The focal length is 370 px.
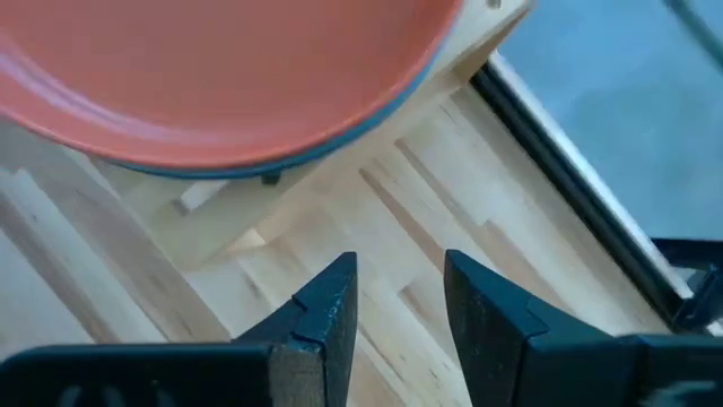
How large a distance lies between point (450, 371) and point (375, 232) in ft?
0.477

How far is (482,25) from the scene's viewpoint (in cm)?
18.1

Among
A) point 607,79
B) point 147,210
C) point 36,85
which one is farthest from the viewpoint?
point 607,79

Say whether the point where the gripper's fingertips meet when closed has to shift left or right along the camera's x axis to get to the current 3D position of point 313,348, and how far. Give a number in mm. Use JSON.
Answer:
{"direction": "left", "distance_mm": 19}

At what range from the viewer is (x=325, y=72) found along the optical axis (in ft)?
0.465

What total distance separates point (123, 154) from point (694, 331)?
0.462 metres

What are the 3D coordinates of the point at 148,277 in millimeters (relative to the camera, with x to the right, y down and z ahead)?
(-191, 63, 315)

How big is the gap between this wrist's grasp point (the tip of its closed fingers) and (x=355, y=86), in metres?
0.070

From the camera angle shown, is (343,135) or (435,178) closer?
(343,135)

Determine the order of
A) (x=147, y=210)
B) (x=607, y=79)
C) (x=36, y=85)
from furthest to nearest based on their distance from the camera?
1. (x=607, y=79)
2. (x=147, y=210)
3. (x=36, y=85)

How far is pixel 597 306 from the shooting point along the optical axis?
35.5cm

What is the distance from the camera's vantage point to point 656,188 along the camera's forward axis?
131.3cm

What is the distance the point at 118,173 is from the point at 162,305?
197mm

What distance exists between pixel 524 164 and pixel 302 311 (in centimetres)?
33.8

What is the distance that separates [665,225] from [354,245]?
1454mm

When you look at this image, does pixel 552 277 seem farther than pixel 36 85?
Yes

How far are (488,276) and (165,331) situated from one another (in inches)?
12.53

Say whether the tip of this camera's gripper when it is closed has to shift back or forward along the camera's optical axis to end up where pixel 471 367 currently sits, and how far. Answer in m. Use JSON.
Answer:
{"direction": "back", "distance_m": 0.025}

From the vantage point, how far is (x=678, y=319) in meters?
0.345

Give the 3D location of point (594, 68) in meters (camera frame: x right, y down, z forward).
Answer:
(0.826, -0.496, 1.325)

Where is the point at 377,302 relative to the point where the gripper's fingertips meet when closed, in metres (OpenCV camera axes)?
(-0.002, 0.071, 0.225)

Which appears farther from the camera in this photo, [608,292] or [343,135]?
[608,292]

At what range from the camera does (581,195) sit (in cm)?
34.9

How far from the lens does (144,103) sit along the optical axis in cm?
13.7

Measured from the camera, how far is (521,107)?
1.127ft

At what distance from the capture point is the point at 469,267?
0.302 feet

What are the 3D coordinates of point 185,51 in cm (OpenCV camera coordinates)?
(-7.2, -6.0, 14.3)
